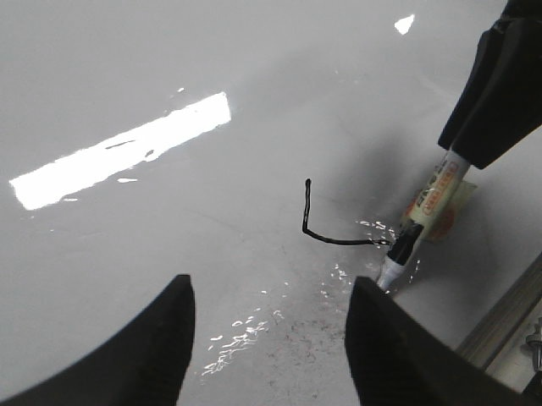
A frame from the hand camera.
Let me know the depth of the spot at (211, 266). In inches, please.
roughly 9.5 in

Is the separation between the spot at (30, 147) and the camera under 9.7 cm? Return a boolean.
false

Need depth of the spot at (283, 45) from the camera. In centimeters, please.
roughly 33.6 cm

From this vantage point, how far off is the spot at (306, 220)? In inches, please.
roughly 10.9 in

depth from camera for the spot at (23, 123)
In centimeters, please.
roughly 23.5 cm

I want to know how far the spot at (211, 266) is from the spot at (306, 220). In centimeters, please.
roughly 7.2 cm

